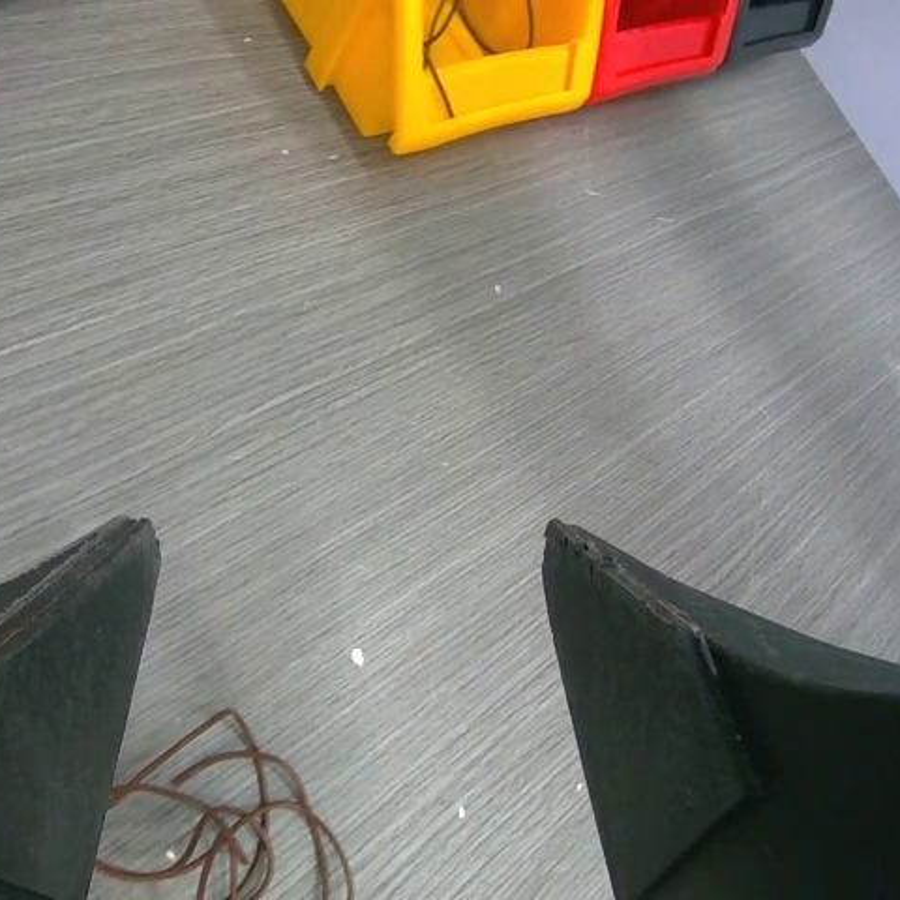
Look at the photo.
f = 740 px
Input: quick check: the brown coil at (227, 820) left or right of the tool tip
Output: left
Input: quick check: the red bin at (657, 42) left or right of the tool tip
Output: right
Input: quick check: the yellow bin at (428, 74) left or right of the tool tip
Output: right
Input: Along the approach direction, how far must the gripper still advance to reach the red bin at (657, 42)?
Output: 0.306 m
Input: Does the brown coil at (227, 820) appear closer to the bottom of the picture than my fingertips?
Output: yes
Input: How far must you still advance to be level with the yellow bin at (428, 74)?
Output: 0.210 m
